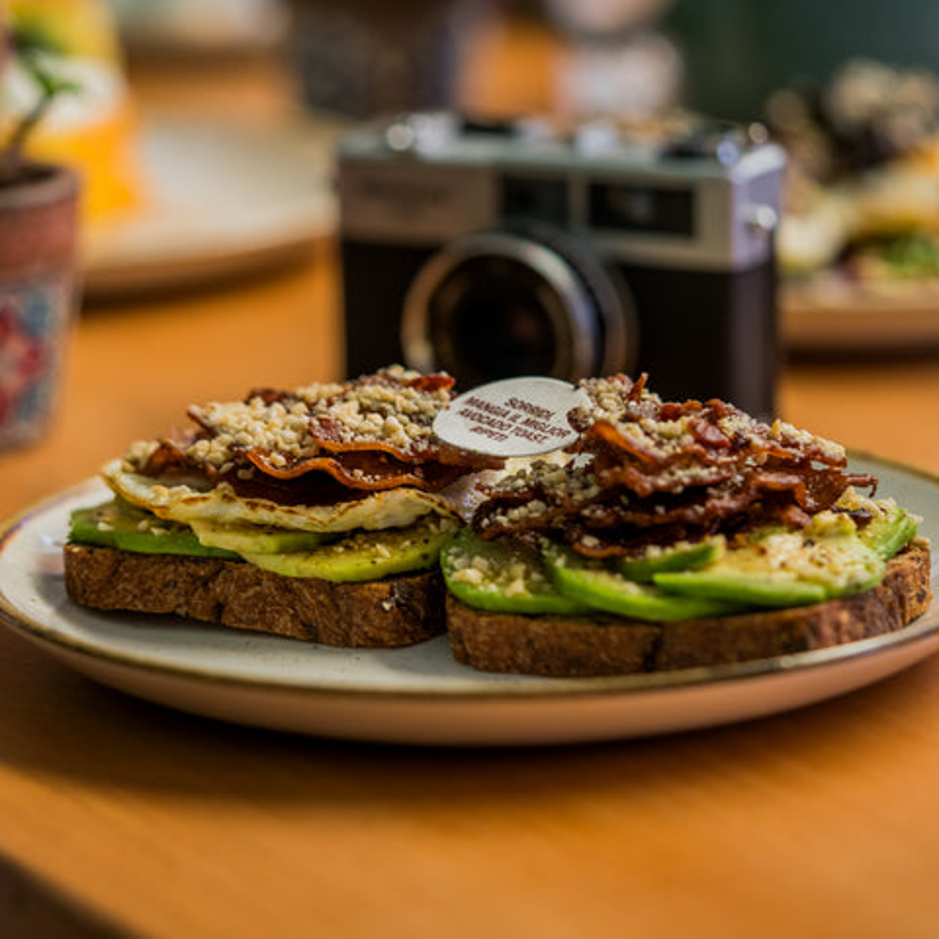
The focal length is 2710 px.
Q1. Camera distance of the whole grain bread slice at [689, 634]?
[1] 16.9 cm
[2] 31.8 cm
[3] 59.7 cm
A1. 3

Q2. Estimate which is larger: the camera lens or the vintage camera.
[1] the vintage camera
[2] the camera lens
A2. 1

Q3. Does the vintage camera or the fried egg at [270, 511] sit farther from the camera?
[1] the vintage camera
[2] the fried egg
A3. 1

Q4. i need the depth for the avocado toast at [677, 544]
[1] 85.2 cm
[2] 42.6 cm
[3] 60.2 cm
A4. 3

